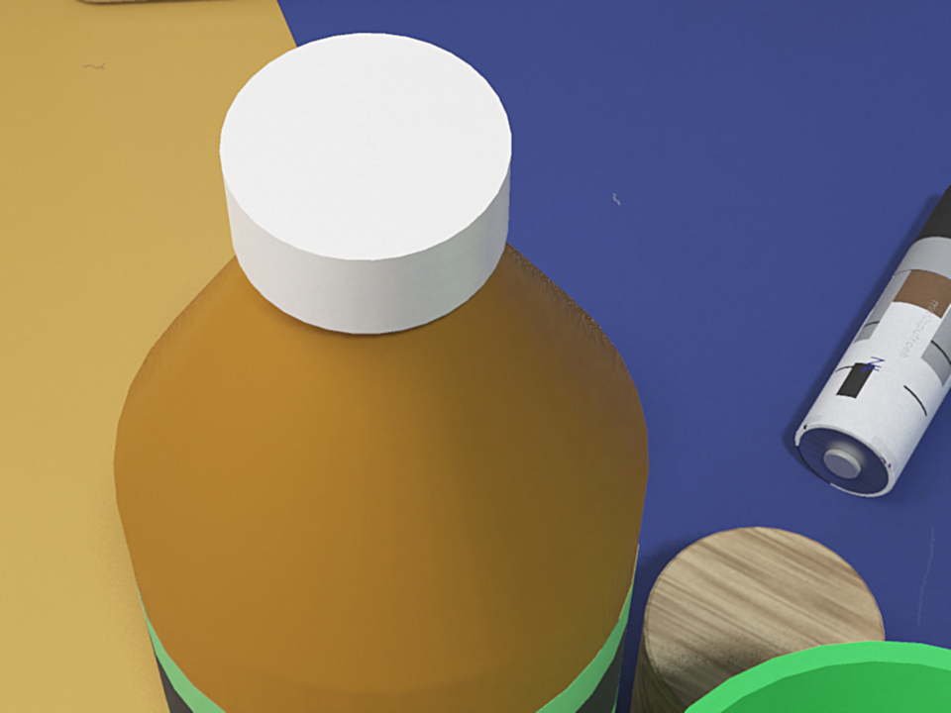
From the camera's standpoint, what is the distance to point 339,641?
0.839 feet

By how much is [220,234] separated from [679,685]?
0.15 meters

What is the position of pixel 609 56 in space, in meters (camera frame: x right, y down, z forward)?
(0.030, -0.067, 0.495)

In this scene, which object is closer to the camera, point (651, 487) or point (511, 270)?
point (511, 270)

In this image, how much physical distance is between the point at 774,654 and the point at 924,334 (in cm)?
8.6

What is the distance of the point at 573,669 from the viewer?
0.912ft

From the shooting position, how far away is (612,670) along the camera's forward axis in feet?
0.98

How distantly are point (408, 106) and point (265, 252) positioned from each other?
22mm

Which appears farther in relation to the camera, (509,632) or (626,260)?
(626,260)

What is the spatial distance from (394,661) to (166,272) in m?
0.22

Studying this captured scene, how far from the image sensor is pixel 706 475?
0.43m

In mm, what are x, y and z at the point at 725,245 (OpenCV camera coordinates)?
(53, -24, 466)

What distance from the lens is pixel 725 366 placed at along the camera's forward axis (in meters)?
0.45

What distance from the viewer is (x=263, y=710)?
27.1 cm

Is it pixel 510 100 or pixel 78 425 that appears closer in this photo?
pixel 78 425

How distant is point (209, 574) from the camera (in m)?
0.26

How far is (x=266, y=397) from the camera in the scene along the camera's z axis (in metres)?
0.24
